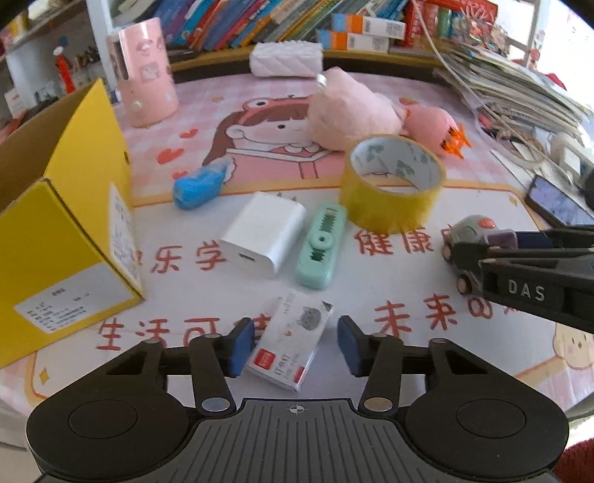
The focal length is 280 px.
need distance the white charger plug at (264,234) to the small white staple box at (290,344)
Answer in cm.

7.2

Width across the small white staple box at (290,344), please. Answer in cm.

3.1

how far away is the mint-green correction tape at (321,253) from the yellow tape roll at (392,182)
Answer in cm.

11.9

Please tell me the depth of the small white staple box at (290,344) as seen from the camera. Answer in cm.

14.8

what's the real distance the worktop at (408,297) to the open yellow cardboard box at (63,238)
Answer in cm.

21.5

